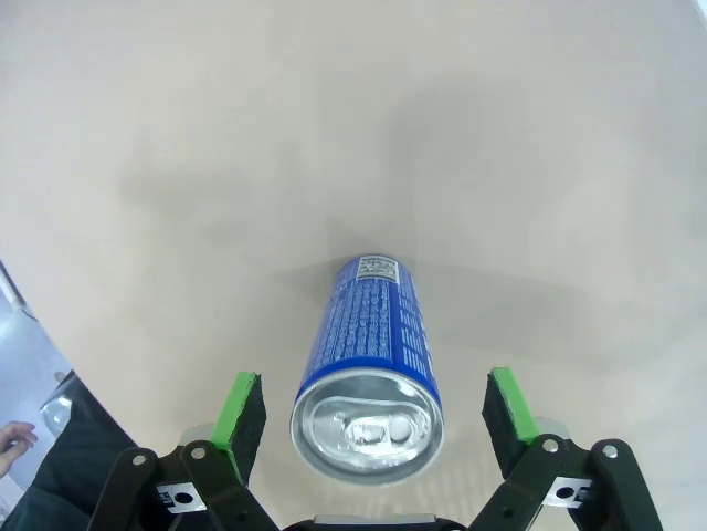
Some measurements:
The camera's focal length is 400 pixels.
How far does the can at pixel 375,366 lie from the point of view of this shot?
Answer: About 4.8 inches.
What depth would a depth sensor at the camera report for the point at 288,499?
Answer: About 12.4 inches.
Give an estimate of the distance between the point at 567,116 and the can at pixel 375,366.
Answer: About 7.7 inches.
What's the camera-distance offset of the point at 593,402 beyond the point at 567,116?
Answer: About 2.3 inches.
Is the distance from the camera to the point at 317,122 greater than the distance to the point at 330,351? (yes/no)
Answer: Yes.
